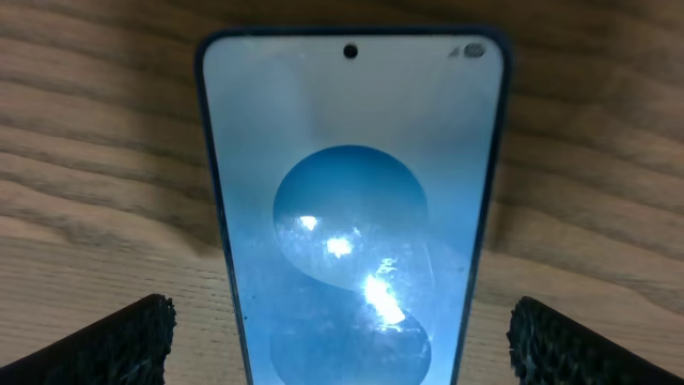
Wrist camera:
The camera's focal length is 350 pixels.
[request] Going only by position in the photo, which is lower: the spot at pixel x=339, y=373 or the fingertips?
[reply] the spot at pixel x=339, y=373
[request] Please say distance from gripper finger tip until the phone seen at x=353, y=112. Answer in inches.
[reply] 2.1 in
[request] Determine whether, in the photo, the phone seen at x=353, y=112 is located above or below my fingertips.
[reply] above
